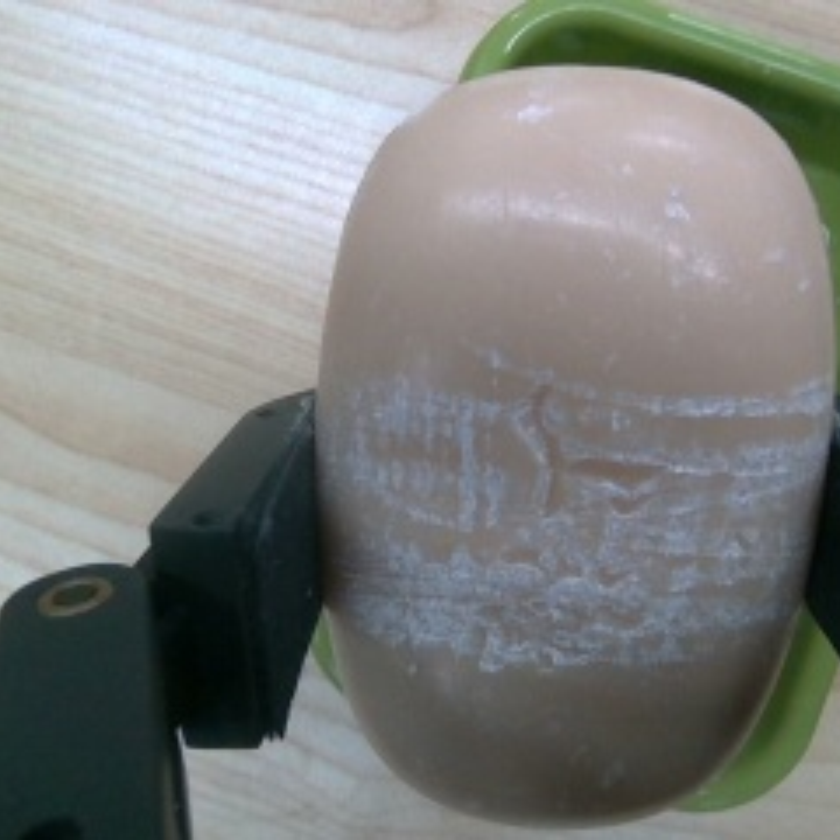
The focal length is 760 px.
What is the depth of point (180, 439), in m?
0.16
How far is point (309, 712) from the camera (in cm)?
16.9
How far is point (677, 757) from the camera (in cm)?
7.8
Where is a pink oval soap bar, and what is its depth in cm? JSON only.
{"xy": [579, 369], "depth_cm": 6.5}
